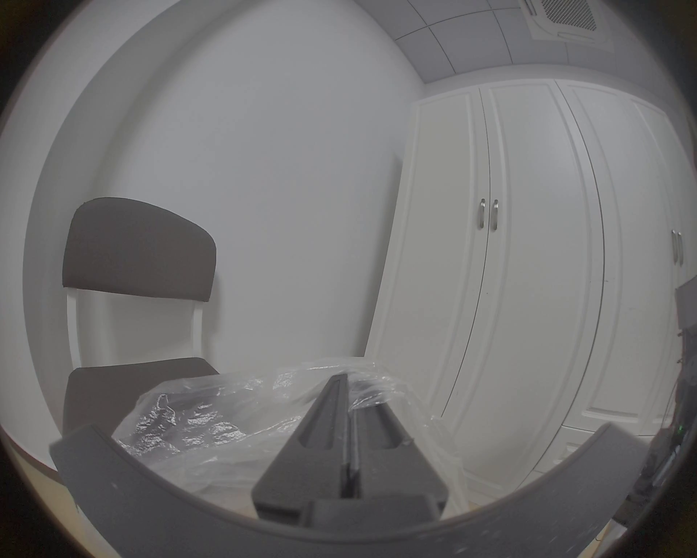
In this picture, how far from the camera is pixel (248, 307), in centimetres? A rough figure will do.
63
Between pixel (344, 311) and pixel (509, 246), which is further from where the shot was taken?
pixel (344, 311)
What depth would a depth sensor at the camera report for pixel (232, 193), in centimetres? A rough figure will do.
52
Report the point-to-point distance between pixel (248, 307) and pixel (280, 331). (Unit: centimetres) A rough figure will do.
18
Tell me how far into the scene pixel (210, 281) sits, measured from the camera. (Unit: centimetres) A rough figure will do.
44
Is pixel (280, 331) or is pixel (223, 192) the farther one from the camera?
pixel (280, 331)
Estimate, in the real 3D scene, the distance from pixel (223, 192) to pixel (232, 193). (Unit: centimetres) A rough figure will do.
3
